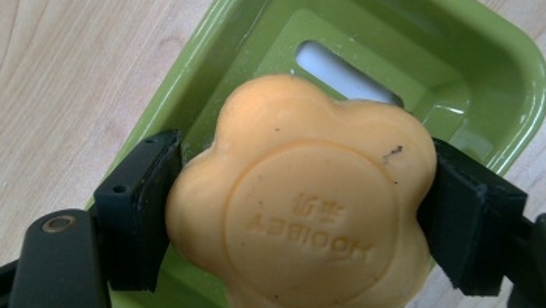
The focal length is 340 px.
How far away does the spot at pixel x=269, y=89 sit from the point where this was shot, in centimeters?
6.2 centimeters.
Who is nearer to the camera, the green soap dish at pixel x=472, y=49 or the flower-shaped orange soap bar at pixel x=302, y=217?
The flower-shaped orange soap bar.
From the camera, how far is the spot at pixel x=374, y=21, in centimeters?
10.6 centimeters.
